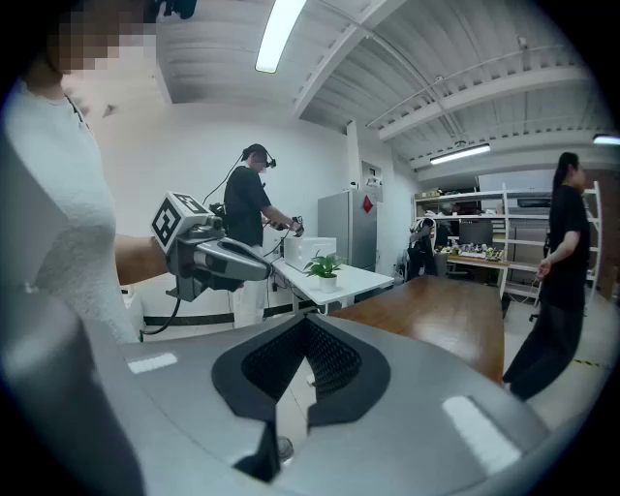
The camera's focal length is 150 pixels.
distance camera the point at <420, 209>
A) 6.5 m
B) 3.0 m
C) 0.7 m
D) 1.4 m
B
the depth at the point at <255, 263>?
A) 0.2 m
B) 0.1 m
A
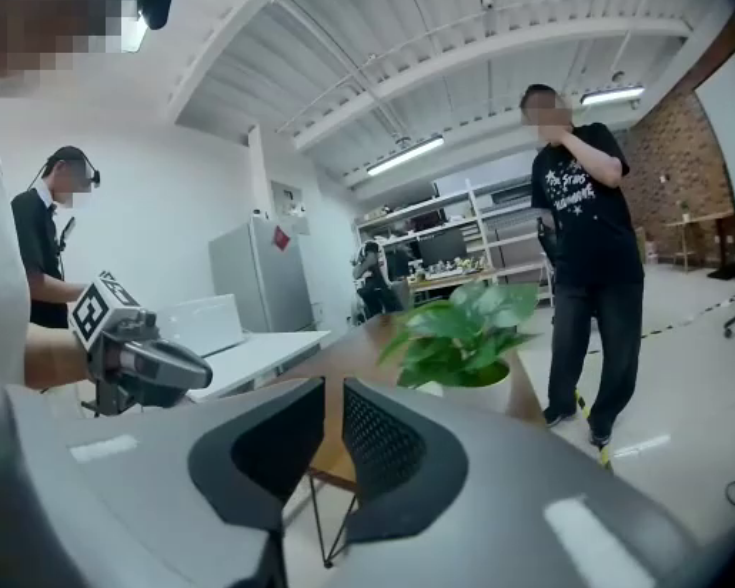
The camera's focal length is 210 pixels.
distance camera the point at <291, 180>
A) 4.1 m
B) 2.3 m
B
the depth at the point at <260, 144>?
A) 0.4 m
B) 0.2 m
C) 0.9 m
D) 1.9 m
D
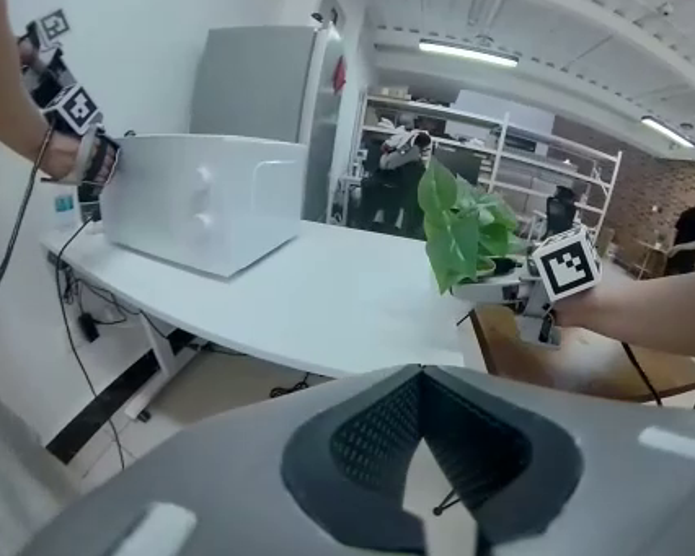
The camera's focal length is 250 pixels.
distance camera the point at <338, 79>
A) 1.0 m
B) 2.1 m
A
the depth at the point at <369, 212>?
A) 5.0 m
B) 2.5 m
B
